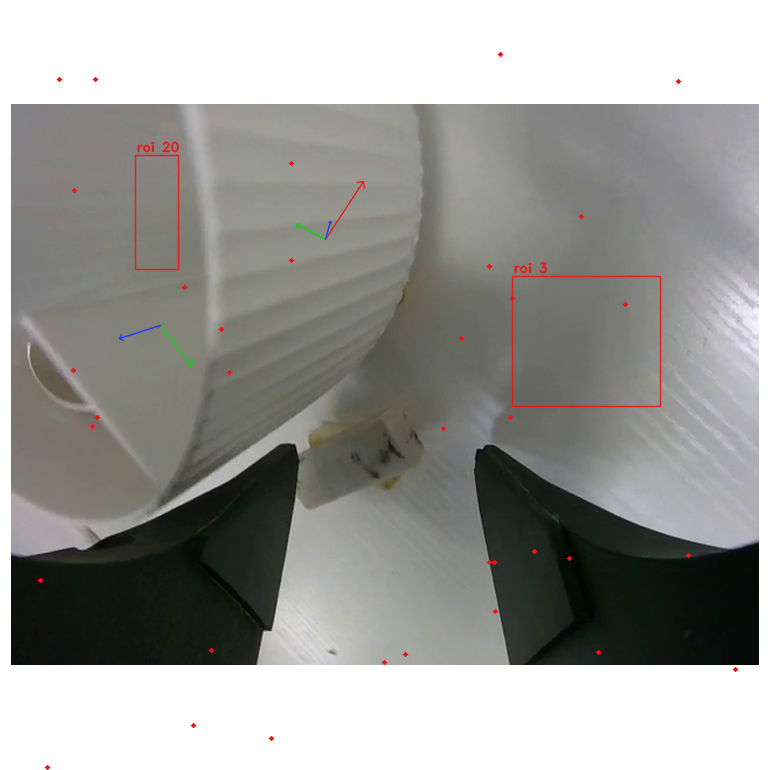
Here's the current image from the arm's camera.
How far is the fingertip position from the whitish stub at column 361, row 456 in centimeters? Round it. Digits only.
1
